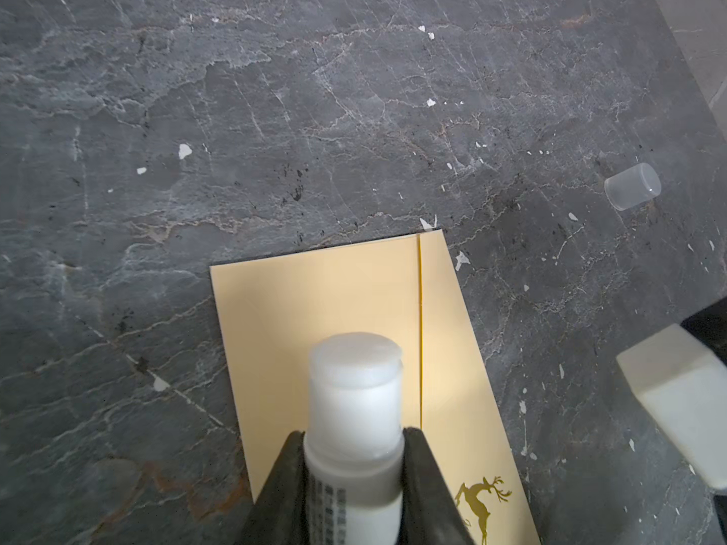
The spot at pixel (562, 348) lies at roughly 19.2 centimeters from the camera.
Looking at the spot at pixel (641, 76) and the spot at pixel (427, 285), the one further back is the spot at pixel (641, 76).
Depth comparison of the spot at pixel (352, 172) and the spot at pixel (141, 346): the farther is the spot at pixel (352, 172).
